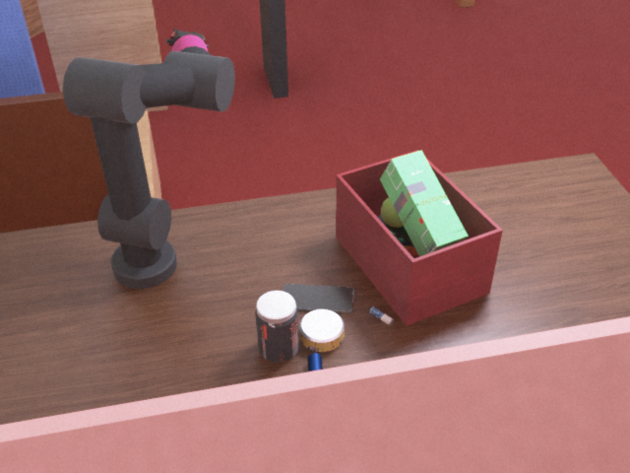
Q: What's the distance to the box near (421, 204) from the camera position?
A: 143 centimeters
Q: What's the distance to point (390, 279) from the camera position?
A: 148 centimeters
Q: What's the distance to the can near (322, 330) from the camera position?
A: 142 centimeters
